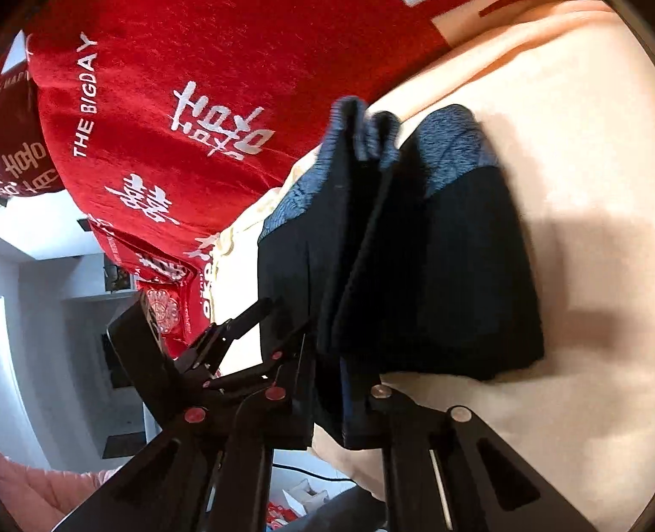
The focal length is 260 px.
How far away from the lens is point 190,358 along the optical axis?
19.6 cm

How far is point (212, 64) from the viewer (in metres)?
0.174

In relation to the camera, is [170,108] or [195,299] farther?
[195,299]

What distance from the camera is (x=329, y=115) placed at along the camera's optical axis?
247 mm

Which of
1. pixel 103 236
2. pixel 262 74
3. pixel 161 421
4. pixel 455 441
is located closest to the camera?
pixel 455 441

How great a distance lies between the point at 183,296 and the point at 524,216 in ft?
4.991

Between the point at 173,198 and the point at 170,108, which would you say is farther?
the point at 173,198

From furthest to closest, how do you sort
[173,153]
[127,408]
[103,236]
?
[127,408] > [103,236] > [173,153]

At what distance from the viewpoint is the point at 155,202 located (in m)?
0.472

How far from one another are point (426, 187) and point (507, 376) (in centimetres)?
13.2

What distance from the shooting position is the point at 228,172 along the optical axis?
0.384m

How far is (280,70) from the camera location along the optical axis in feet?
0.590

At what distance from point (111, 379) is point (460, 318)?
15.858 feet

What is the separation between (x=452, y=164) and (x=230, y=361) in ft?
2.193

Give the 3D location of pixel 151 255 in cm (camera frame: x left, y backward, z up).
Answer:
(79.7, -100.5, 5.4)

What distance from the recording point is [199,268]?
1028 mm

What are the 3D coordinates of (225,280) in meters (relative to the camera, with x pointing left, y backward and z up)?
(0.257, -0.626, -0.034)

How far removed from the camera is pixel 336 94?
214 mm

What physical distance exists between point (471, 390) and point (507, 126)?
7.43 inches

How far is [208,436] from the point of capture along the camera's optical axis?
62 mm

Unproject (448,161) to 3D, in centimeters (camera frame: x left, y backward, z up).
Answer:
(-6.9, -13.1, 6.1)

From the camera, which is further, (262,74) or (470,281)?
(262,74)

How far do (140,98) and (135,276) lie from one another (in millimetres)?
1698
